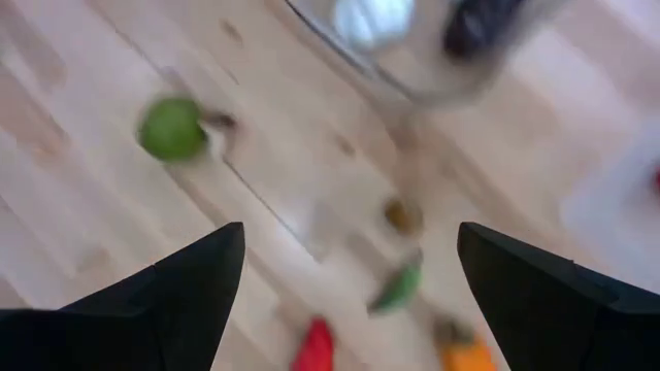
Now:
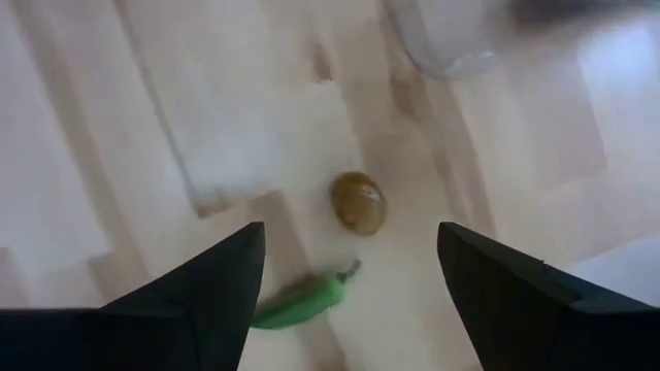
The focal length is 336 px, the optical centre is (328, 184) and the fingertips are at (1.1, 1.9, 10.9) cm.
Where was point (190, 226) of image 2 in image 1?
[317, 270]
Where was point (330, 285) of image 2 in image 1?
[412, 274]
